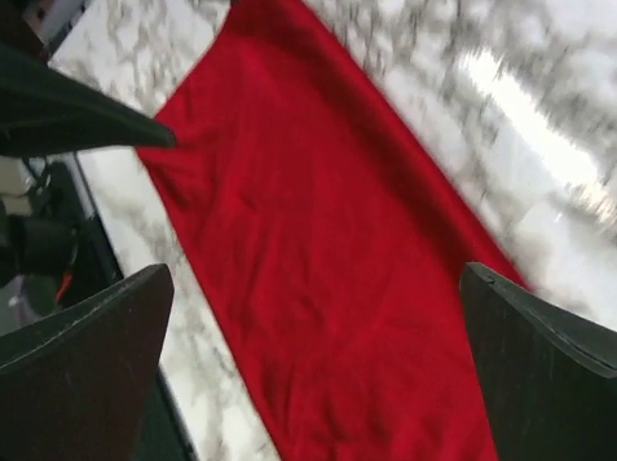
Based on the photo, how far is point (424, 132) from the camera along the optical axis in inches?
13.84

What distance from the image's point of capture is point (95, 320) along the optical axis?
0.106 metres

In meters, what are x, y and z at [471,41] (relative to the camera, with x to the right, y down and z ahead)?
(0.111, -0.129, 0.336)

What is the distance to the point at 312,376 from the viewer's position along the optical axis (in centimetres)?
38.8

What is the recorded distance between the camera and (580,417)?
7.7 cm

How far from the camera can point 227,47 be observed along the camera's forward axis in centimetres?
45.8

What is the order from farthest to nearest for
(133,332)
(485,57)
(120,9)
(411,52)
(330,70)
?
1. (120,9)
2. (330,70)
3. (411,52)
4. (485,57)
5. (133,332)

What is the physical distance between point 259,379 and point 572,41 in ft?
1.089

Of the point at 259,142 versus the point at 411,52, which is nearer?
the point at 411,52

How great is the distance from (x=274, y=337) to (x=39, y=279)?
1.094 ft

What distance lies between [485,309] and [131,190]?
45.7 cm

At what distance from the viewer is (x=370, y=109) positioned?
0.373 meters

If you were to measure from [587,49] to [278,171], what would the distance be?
0.782ft

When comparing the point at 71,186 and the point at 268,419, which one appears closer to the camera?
the point at 268,419

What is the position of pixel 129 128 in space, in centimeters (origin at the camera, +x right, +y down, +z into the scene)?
(-7.6, -4.4, 21.9)

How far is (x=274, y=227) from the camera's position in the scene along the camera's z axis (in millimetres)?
417

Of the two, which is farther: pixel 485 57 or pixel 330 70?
pixel 330 70

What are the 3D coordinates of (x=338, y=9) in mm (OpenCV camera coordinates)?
(24, -176, 396)

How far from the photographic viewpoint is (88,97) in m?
0.205

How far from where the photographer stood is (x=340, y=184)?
38.6cm

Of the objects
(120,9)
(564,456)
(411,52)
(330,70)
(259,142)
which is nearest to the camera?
(564,456)

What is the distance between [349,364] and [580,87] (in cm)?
24.1

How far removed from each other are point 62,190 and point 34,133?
372mm
